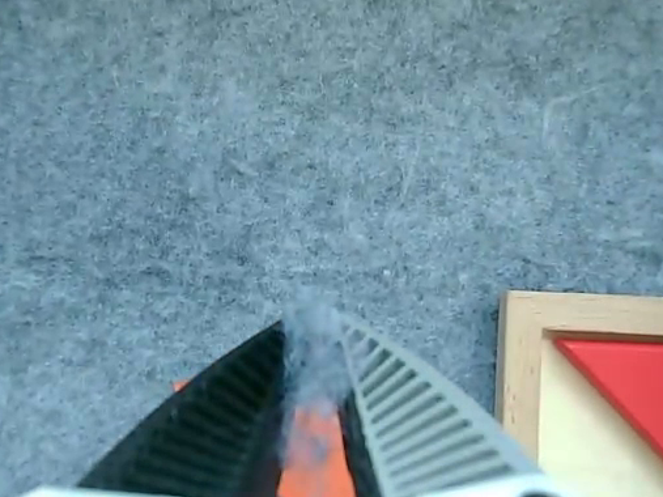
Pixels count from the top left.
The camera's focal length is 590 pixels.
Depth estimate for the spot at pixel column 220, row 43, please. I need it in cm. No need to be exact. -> 17 cm
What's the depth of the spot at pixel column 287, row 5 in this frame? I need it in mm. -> 166 mm
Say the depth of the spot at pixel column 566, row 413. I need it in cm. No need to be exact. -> 16 cm
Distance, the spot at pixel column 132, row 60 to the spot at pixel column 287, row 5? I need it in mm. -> 46 mm
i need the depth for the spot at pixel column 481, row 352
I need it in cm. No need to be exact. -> 16 cm
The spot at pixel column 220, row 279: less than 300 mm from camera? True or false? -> true
